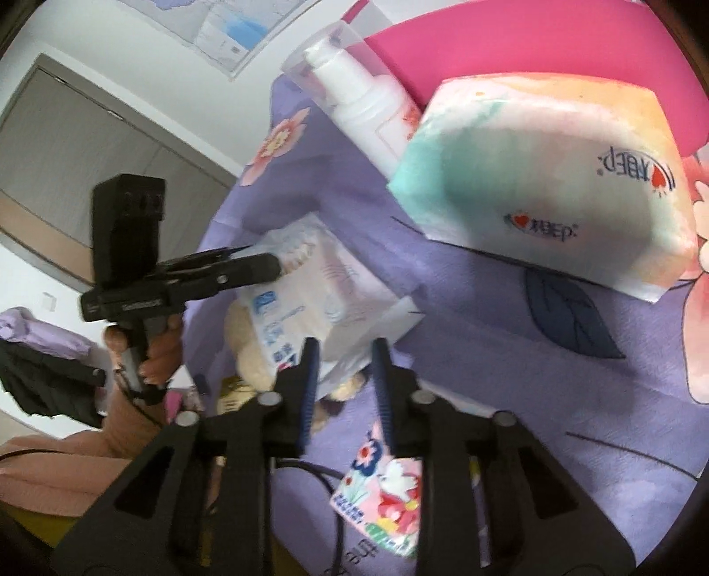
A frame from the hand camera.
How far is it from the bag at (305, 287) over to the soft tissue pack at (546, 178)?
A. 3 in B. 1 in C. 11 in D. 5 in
D. 5 in
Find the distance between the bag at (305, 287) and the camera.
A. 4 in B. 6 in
B. 6 in
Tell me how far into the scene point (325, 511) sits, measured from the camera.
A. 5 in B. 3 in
A. 5 in
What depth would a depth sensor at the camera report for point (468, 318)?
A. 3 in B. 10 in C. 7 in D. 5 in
D. 5 in
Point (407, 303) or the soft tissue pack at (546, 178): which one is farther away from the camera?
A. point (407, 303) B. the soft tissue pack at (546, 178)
A. point (407, 303)
